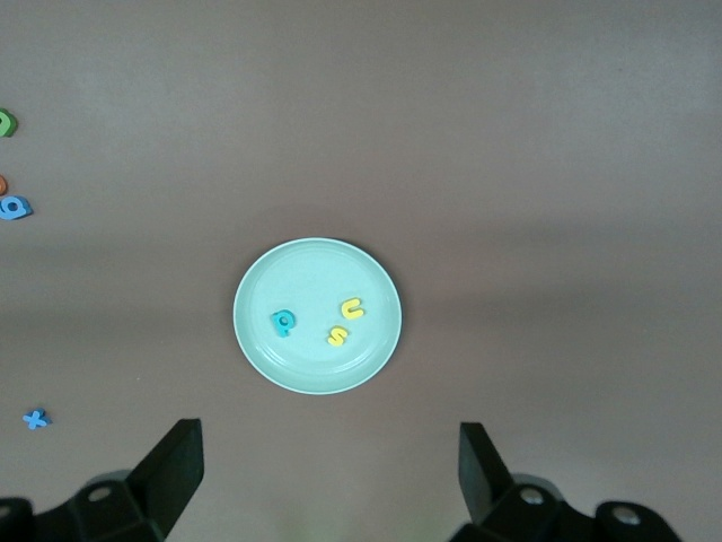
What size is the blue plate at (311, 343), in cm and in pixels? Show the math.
Physical span ≈ 19.6 cm
Opposite edges: (234, 316), (401, 316)
Span in pixels = 401 - 234 = 167 px
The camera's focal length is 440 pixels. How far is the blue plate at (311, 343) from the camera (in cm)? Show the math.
Depth = focal length · physical span / span in pixels = 440 · 19.6 / 167 = 51.6 cm
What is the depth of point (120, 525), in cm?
9.5
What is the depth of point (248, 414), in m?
0.579
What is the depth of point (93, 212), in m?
0.500
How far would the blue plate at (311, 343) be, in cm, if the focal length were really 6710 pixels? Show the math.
Depth = focal length · physical span / span in pixels = 6710 · 19.6 / 167 = 787.5 cm
